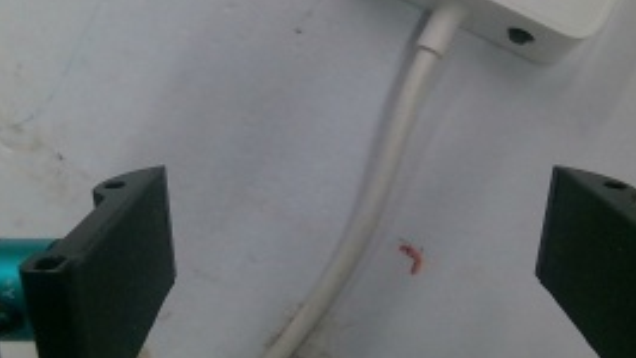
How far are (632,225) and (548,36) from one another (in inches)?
3.87

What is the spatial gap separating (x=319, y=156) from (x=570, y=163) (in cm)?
8.8

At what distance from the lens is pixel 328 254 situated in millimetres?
188

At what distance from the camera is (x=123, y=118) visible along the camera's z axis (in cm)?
19.8

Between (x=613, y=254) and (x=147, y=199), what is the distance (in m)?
0.082

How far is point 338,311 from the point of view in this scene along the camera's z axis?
0.186 metres

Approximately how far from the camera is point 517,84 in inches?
7.32

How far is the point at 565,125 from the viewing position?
184 millimetres

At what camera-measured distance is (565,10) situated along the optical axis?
158 millimetres

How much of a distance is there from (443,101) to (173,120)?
0.100 metres

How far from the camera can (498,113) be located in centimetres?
18.6

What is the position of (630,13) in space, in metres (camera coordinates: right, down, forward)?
(0.109, -0.058, 0.184)

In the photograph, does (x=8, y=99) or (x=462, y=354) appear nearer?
(x=462, y=354)

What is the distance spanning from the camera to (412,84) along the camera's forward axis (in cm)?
17.9

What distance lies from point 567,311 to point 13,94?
0.206 m

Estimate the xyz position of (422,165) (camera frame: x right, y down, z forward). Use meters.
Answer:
(0.037, -0.005, 0.187)

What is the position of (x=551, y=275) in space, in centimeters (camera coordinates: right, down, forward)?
(5.0, 2.1, 11.0)

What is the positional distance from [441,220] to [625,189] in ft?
0.304

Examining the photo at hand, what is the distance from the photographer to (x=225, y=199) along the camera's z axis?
0.192 metres
